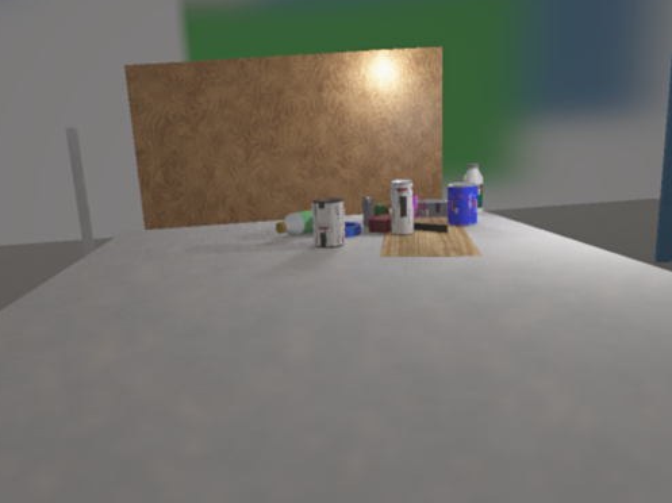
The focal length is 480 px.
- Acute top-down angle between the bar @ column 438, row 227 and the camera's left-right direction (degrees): 38
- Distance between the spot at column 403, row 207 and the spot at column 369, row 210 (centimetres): 14
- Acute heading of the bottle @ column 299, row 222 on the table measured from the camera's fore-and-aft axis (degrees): 46
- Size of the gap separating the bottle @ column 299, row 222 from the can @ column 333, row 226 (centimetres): 9
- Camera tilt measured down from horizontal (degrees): 14
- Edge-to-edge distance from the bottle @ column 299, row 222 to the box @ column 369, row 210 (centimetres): 11
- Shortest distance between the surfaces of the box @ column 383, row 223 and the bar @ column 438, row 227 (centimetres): 3
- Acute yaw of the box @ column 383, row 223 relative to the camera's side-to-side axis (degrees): 58
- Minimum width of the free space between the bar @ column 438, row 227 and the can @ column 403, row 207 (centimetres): 3
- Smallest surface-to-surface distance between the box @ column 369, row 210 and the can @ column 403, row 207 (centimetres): 9
